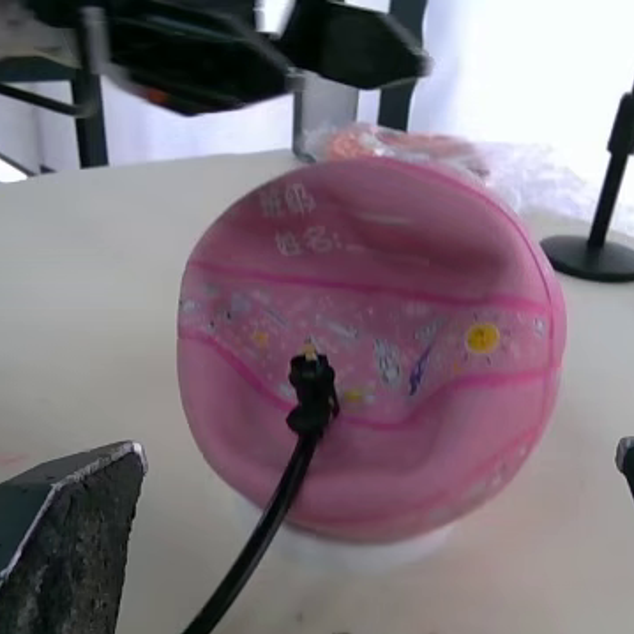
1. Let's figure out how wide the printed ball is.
Side to side, the width of the printed ball is about 164 millimeters.
